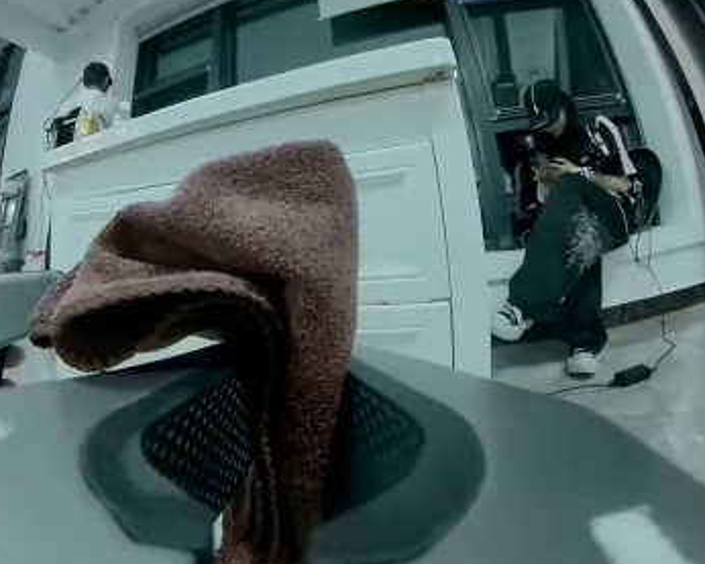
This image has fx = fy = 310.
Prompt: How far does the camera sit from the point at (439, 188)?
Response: Roughly 42.1 cm from the viewpoint.

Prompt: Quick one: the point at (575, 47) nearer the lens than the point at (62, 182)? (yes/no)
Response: No

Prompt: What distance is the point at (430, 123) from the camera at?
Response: Estimated at 40.7 cm.

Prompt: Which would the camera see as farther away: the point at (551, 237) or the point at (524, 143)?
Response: It would be the point at (524, 143).

